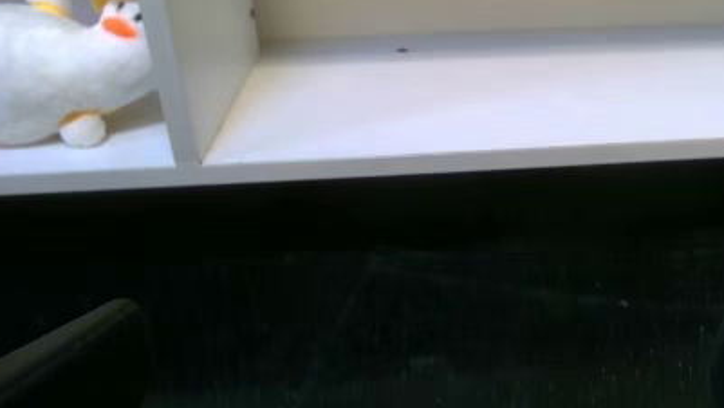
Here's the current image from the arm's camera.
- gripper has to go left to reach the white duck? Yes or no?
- Yes
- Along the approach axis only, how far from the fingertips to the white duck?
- Approximately 20.3cm
